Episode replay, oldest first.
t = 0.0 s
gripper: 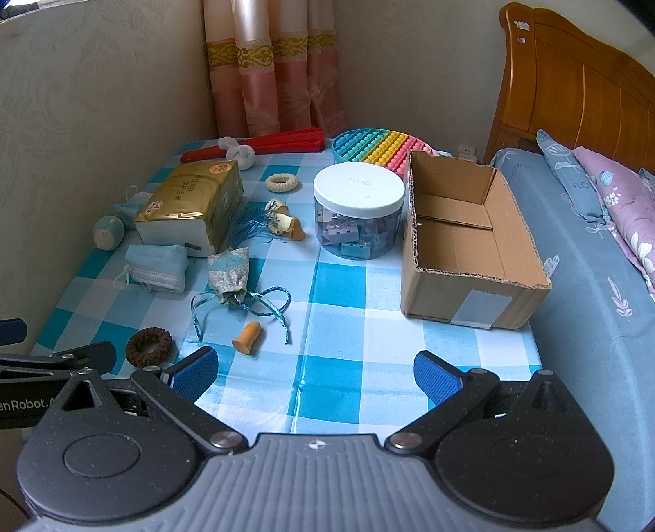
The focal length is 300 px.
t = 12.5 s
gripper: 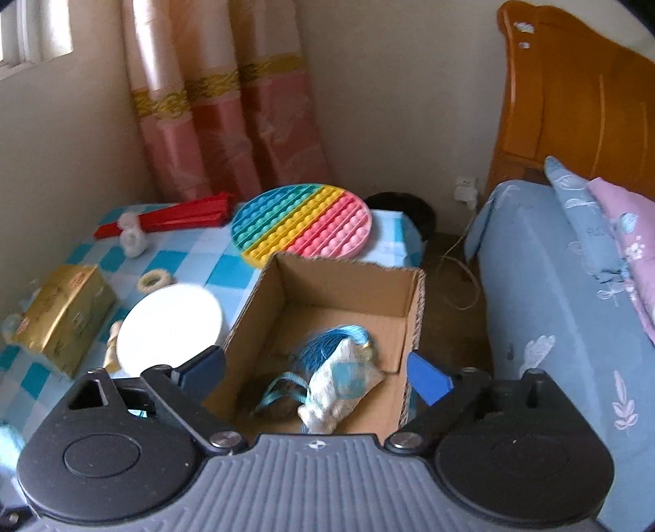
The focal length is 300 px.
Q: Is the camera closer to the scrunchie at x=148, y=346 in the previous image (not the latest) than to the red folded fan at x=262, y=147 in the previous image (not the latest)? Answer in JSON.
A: {"answer": true}
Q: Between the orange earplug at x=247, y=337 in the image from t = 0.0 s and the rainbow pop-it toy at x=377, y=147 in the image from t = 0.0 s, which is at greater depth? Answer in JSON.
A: {"answer": "rainbow pop-it toy"}
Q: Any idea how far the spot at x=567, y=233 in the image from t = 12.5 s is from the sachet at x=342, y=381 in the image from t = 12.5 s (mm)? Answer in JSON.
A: {"answer_mm": 735}
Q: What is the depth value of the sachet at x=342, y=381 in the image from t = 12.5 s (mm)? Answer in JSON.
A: {"answer_mm": 229}
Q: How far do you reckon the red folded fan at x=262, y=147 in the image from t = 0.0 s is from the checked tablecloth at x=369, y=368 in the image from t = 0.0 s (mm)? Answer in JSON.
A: {"answer_mm": 439}
